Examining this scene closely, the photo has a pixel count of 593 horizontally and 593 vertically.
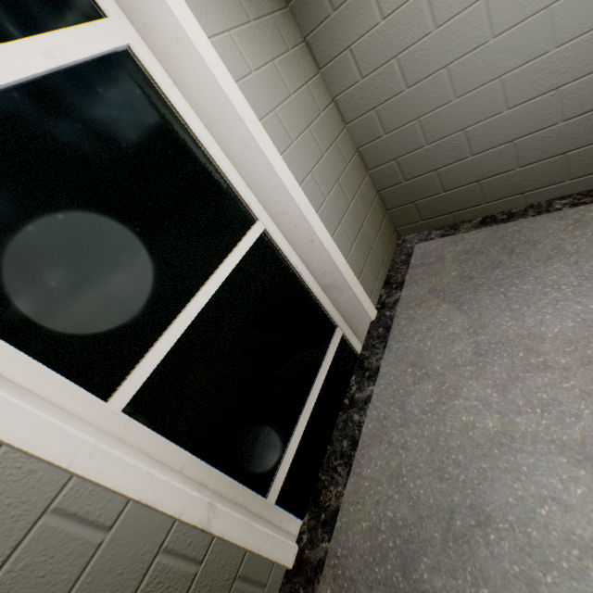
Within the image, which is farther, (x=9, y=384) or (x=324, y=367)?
(x=324, y=367)

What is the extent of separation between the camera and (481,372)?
1.26m

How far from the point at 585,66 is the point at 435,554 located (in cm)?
206

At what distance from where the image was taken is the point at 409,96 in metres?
1.66

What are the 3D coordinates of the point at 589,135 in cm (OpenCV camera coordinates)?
(146, -80, 148)

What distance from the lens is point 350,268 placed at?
1763mm

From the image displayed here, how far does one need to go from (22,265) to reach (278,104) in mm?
1244

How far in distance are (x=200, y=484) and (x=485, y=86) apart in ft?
7.30

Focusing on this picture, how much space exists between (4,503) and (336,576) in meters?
1.03

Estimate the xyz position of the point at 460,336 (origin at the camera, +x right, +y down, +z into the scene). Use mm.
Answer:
(795, 196, 1441)

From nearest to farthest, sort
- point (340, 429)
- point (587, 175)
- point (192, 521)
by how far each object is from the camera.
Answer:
point (192, 521) < point (340, 429) < point (587, 175)

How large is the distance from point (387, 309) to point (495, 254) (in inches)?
26.2

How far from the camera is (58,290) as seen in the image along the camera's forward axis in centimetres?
88

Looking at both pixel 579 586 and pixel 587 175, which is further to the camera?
pixel 587 175

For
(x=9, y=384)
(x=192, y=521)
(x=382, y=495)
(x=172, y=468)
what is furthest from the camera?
(x=382, y=495)

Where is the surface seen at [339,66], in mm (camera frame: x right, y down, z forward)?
(246, -1313, 1691)

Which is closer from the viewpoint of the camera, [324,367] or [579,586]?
[579,586]

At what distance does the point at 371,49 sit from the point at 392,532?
87.2 inches

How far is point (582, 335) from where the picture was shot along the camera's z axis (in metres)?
1.15

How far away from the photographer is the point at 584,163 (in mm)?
1563

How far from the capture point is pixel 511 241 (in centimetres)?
168

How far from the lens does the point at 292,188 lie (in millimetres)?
1408

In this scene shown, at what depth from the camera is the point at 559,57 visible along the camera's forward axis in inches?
52.5
